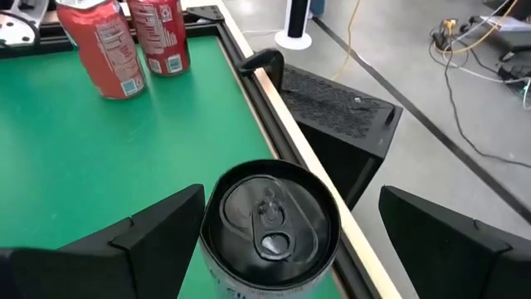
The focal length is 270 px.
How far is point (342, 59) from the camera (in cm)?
215.1
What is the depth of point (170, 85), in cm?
39.7
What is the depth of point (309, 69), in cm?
201.5
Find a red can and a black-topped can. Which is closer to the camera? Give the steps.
Red can: at (93, 21), depth ~ 28.2 cm
Black-topped can: at (271, 225), depth ~ 10.7 cm
Depths: 10.7 < 28.2
Closer to the camera: black-topped can
